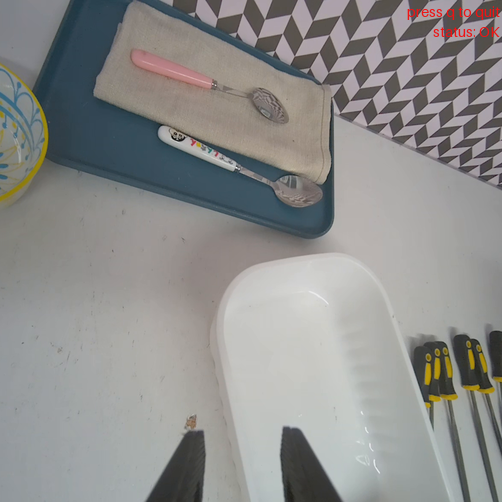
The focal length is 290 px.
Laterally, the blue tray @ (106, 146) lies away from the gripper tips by 11.6 centimeters left.
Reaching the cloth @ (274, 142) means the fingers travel 6.4 centimeters right, 6.1 centimeters up and 30.9 centimeters forward.
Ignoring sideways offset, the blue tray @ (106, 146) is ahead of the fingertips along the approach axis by 24.5 centimeters.
